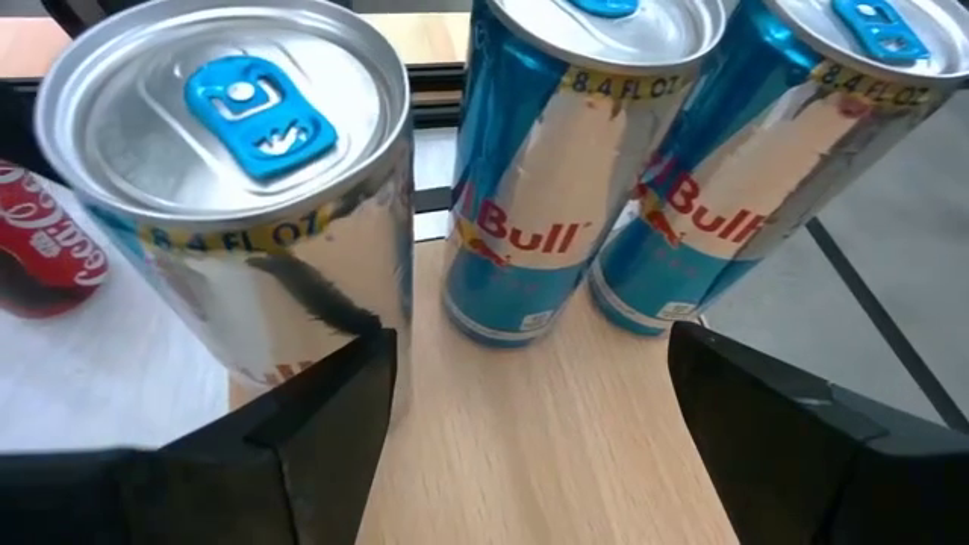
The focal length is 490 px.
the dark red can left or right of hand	left
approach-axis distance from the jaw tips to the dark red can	0.19 m
